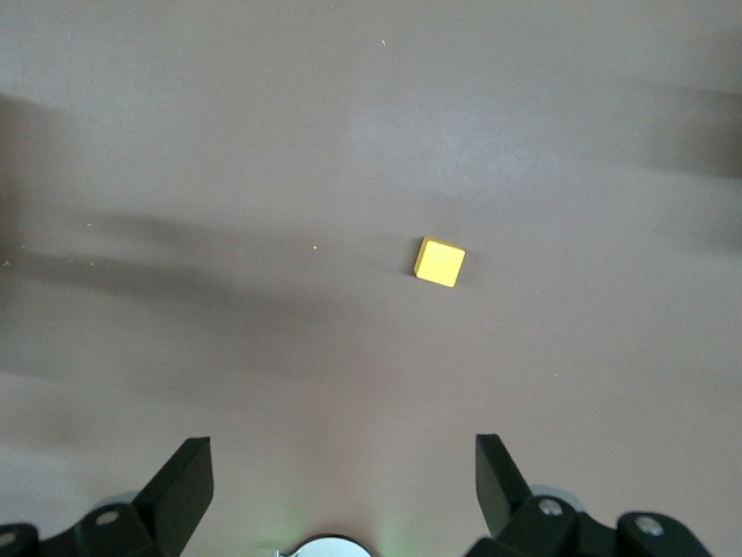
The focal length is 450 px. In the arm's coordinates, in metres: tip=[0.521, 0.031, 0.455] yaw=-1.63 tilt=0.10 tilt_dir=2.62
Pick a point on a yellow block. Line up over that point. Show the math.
Yellow block: at (438, 260)
Going straight down, the gripper lands at: (377, 256)
Offset right in the image ≈ 0.079 m
Offset up in the image ≈ 0.002 m
Image right, in the arm's axes = (cos(yaw), sin(yaw)) = (cos(-1.63), sin(-1.63)) = (-0.059, -0.998)
Image up, in the arm's axes = (-sin(yaw), cos(yaw)) = (0.998, -0.059)
Move = offset right · image right + offset up · image up = 0.079 · (-0.059, -0.998) + 0.002 · (0.998, -0.059) = (-0.003, -0.079) m
Goal = tip + move = (0.521, 0.031) + (-0.003, -0.079) = (0.518, -0.048) m
Distance to move = √((-0.003)² + (-0.079)²) = 0.079 m
Lined up to begin with (within 0.02 m)? 0.079 ≥ 0.02, so no
